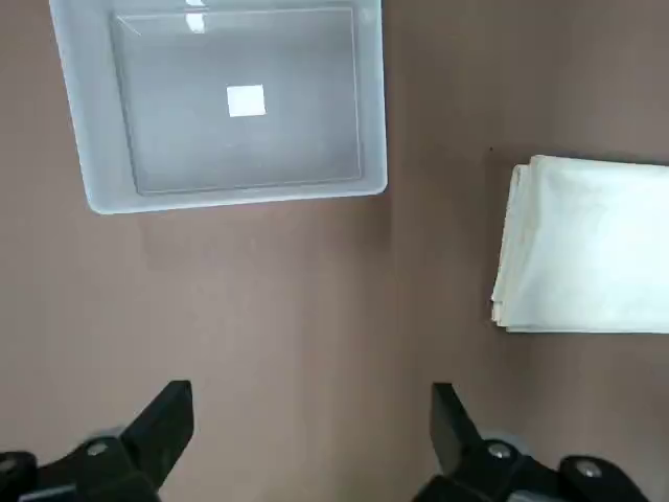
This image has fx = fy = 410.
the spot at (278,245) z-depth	55.2cm
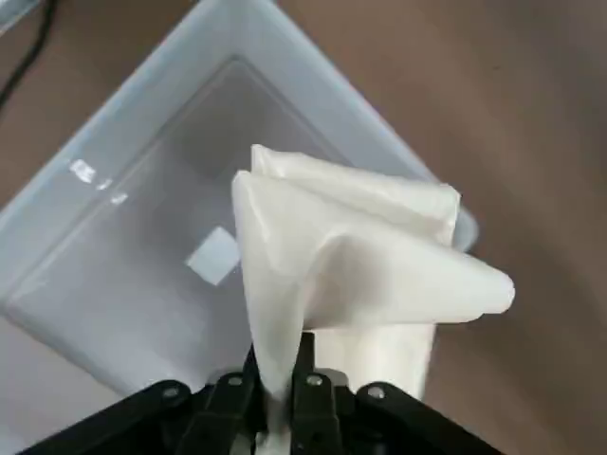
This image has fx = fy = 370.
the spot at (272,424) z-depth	11.8cm
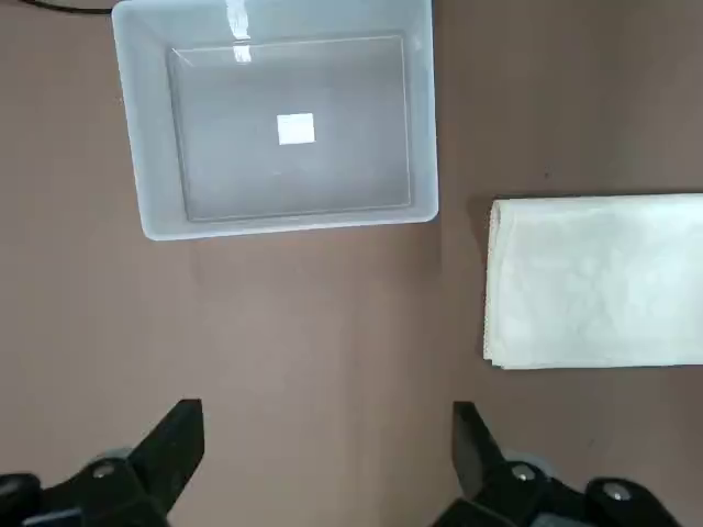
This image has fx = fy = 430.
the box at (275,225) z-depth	47.7cm
